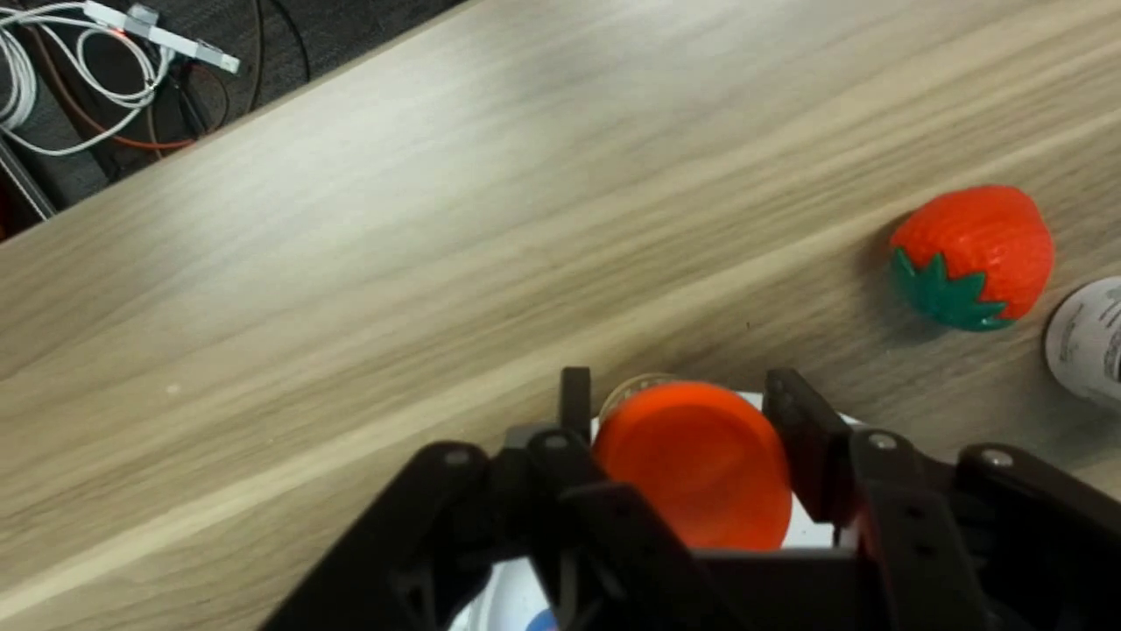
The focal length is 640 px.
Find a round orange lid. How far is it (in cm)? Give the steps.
Position in the image: (696, 472)
Endpoints: (631, 396), (785, 533)
Apparent size = √((785 - 631)² + (533 - 396)²) = 206 px
Physical size ≈ 4.9 cm
Depth = focal length × physical size / apparent size = 640 × 4.9 / 206 = 15.2 cm
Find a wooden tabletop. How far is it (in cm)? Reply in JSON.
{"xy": [351, 288], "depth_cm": 23.7}
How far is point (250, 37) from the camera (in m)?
1.222
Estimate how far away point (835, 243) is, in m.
0.230
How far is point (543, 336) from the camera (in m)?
0.239
